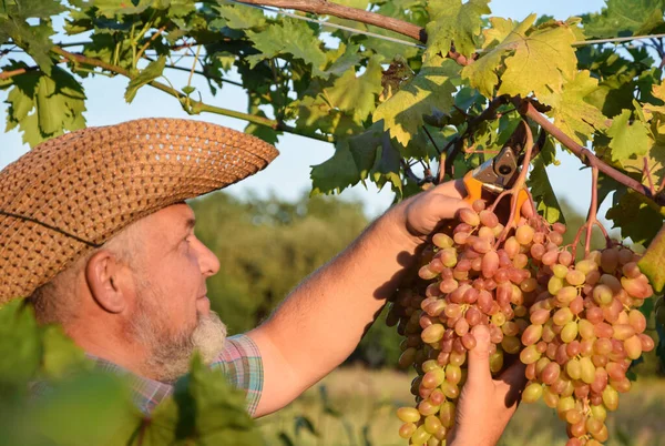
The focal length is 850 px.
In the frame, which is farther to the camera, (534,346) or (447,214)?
(447,214)

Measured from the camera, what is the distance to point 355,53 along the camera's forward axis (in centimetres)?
284

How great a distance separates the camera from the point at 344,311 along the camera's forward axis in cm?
262

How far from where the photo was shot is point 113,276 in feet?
7.65

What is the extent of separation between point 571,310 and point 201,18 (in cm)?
207

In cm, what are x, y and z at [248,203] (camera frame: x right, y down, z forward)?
(-353, -82, 3606)

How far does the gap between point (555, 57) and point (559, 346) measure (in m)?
0.56

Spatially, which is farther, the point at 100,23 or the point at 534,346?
the point at 100,23

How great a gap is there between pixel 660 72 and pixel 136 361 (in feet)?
5.91

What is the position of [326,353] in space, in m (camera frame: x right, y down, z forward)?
(-0.02, 0.42, 2.77)

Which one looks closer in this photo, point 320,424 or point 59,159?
point 59,159

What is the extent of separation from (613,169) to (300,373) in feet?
4.81

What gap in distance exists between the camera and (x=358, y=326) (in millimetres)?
2615

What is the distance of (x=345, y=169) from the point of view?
2725 mm

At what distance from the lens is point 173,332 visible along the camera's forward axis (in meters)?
2.39

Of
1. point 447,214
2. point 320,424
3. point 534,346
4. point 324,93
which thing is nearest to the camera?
point 534,346

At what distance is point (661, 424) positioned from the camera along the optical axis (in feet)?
37.5

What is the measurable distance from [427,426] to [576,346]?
416mm

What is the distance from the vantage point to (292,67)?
10.4 ft

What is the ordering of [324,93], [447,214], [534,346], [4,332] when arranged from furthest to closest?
[324,93]
[447,214]
[534,346]
[4,332]

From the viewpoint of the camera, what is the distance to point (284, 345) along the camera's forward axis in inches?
112

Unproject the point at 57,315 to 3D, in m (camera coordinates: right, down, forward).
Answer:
(-0.74, 0.25, 2.29)

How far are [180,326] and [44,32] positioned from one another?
1159mm
